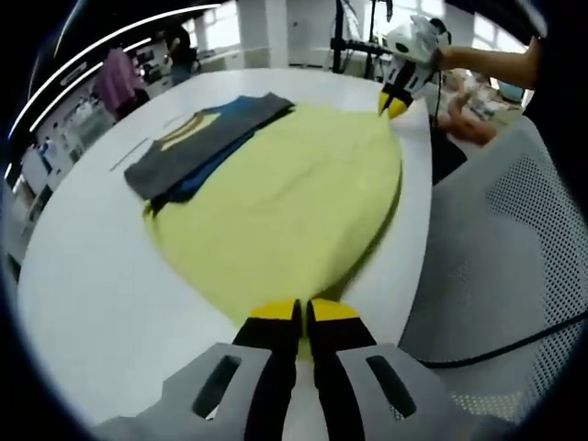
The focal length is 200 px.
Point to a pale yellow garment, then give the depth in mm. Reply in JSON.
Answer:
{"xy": [286, 202], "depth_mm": 195}

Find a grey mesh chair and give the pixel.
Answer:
(514,248)

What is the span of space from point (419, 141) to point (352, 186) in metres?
0.203

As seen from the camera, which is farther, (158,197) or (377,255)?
(158,197)

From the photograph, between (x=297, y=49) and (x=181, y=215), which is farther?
(x=297, y=49)

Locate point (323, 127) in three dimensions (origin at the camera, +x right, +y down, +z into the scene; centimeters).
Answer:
(3.5, -14.3, 29.1)

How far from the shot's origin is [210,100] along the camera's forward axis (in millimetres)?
430

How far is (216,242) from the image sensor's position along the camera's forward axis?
16.7cm

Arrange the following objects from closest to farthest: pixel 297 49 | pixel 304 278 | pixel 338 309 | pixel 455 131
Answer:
pixel 338 309, pixel 304 278, pixel 455 131, pixel 297 49

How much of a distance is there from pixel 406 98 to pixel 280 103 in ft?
0.761

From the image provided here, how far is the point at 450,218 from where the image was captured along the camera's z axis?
0.171 m

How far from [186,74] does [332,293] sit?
7.821ft

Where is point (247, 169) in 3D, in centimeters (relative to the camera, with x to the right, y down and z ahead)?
(-6.7, -5.8, 23.0)

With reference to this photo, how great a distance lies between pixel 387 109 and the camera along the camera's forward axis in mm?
277

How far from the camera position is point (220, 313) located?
0.436 feet

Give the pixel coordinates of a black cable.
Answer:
(514, 344)

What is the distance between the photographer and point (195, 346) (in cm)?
11.3

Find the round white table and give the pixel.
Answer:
[84,303]

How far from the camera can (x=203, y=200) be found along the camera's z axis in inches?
7.89

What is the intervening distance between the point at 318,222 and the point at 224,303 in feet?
0.355

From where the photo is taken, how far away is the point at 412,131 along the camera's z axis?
0.306 m
